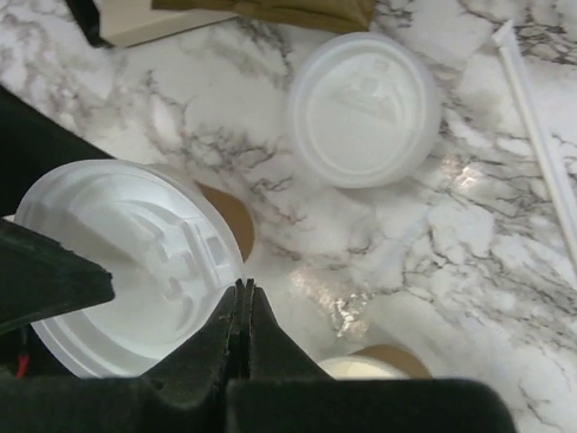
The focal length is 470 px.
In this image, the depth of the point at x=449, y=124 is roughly 0.314 metres.
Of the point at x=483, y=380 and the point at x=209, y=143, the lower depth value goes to the point at x=483, y=380.
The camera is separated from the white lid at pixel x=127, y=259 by 0.164 metres.
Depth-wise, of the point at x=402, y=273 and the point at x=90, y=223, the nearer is the point at x=90, y=223.
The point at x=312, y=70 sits 0.293 metres from the camera.
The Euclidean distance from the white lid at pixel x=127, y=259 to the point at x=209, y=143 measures 0.235 metres.
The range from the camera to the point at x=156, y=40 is 0.411 metres.
